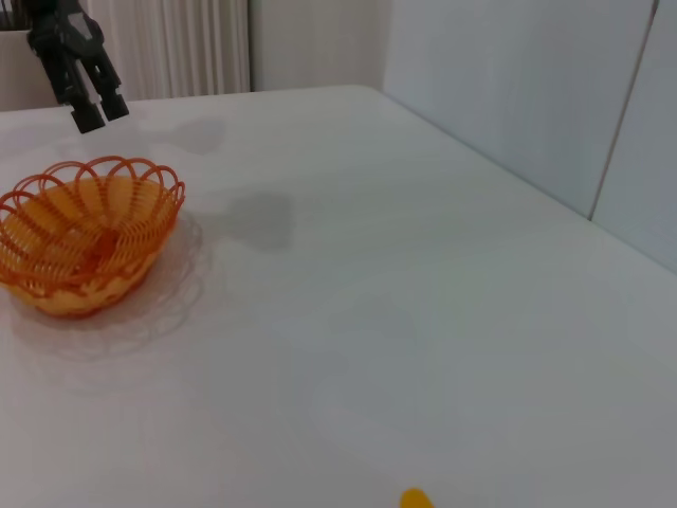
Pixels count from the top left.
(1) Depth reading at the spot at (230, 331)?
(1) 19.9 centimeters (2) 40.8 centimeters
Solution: (2) 40.8 centimeters
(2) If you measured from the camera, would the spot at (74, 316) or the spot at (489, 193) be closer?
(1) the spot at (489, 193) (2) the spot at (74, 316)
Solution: (2) the spot at (74, 316)
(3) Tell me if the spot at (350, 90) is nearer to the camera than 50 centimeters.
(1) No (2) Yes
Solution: (1) No
